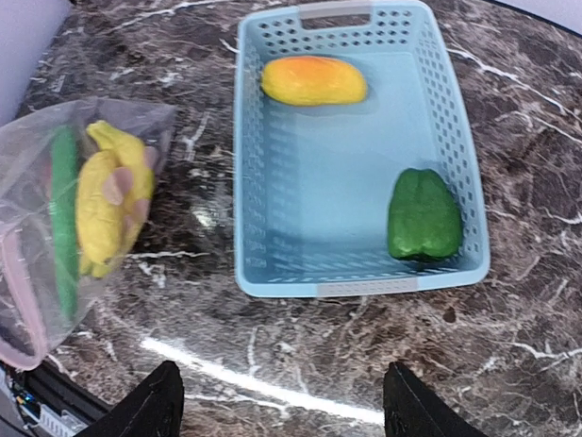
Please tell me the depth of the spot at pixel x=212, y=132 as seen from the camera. roughly 38.0 cm
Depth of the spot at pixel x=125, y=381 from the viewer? roughly 33.9 cm
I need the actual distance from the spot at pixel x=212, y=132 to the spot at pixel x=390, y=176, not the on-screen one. roughly 21.6 cm
